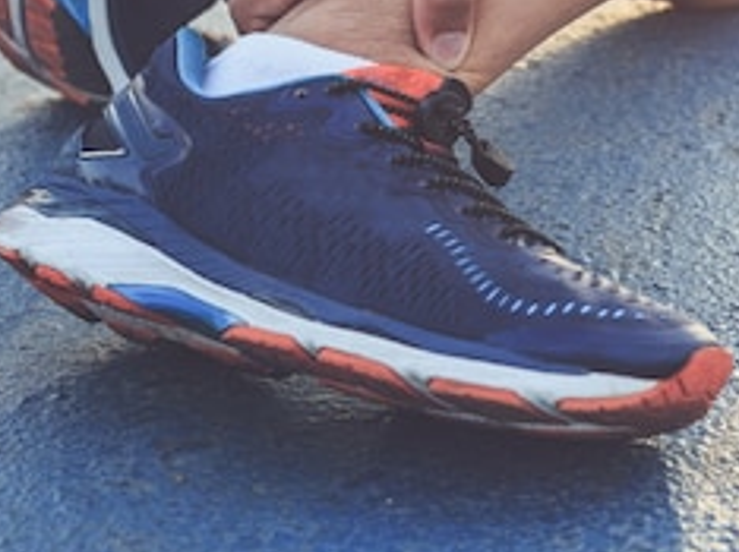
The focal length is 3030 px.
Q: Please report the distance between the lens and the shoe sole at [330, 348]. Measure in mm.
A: Approximately 1107 millimeters.
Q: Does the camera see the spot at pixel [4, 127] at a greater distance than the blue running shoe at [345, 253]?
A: Yes.
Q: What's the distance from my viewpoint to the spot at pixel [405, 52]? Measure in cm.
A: That's 121.0 centimeters.
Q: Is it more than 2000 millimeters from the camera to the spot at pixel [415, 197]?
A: No.
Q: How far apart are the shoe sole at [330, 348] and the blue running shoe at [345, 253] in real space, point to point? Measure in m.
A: My estimate is 0.045 meters.
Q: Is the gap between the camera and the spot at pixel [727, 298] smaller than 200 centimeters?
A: Yes.
